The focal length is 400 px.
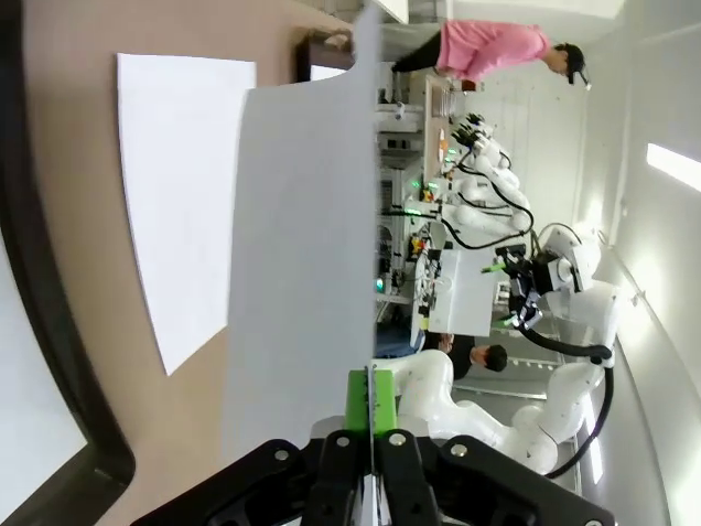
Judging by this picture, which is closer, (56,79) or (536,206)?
(56,79)

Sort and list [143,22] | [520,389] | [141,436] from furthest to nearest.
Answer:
1. [520,389]
2. [141,436]
3. [143,22]

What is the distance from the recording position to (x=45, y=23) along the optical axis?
174 millimetres

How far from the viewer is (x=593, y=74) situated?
3633mm

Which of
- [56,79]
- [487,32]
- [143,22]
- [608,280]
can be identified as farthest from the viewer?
[608,280]

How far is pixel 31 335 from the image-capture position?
0.201 m

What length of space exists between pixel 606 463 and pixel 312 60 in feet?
11.782

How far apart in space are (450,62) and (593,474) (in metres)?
3.400

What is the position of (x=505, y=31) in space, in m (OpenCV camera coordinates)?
(0.944, -1.411, 2.019)

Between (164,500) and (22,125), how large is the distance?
0.380m

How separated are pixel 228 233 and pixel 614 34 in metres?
4.155

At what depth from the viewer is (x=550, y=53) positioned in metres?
1.924

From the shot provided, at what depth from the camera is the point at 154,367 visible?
1.096 ft

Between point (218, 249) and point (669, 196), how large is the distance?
3.009 m

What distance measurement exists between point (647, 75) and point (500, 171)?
168.6 centimetres

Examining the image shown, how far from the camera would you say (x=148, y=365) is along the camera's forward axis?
1.067ft

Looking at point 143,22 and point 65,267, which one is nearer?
point 65,267

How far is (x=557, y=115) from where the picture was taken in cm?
427.1

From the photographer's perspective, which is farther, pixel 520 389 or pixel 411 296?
pixel 520 389

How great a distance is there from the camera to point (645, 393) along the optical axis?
2.275 metres

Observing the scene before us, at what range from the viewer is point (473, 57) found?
7.324 ft

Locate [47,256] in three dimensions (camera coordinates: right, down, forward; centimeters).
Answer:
(-18.6, -0.5, 19.5)

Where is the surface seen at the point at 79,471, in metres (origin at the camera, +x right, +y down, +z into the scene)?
(-0.217, 0.166, 0.235)
